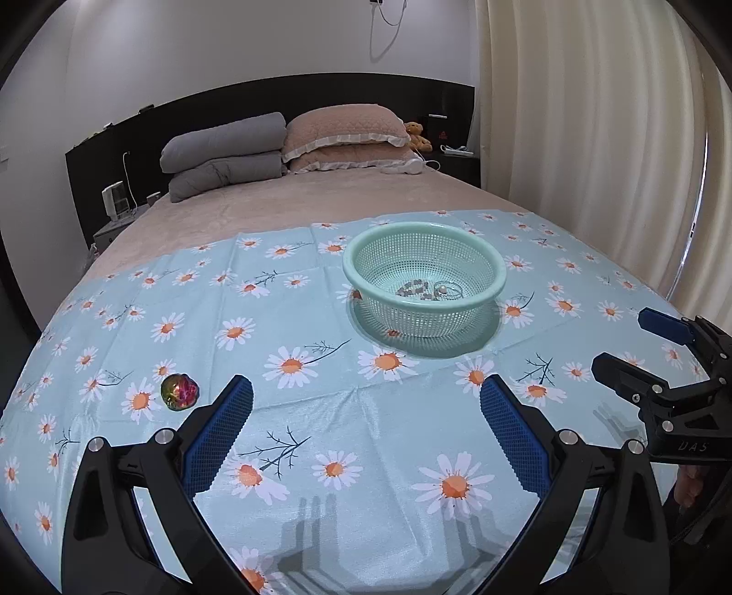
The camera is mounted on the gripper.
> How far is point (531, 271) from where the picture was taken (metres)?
0.451
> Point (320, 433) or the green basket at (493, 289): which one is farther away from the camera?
green basket at (493, 289)
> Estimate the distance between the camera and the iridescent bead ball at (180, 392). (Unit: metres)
0.241
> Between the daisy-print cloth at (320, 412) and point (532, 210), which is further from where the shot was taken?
point (532, 210)
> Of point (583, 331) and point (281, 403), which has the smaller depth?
point (281, 403)
